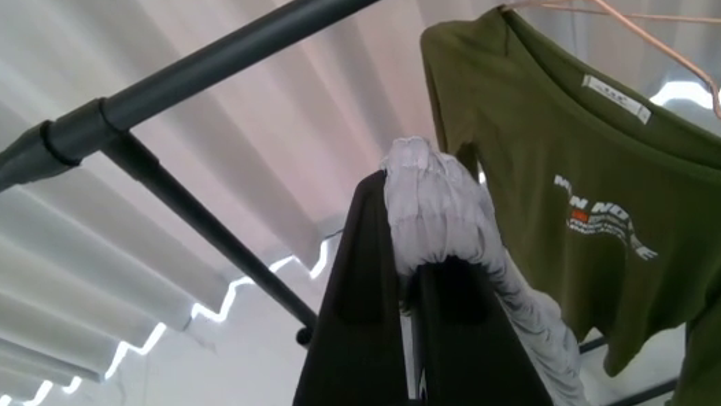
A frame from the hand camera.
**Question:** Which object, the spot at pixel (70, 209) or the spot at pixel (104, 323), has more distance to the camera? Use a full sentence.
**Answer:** In this photo, of the spot at pixel (70, 209) and the spot at pixel (104, 323), the more distant one is the spot at pixel (104, 323).

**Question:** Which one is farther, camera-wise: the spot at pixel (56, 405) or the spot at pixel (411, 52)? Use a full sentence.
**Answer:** In terms of distance to the camera, between the spot at pixel (56, 405) and the spot at pixel (411, 52) the larger belongs to the spot at pixel (56, 405).

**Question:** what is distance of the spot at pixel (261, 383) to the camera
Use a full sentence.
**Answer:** The camera's distance to the spot at pixel (261, 383) comes out to 139 centimeters.

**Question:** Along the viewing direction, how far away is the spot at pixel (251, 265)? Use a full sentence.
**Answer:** In camera coordinates, the spot at pixel (251, 265) has a depth of 47 centimeters.

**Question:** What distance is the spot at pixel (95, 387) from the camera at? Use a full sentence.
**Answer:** Looking through the camera, the spot at pixel (95, 387) is about 161 centimeters away.

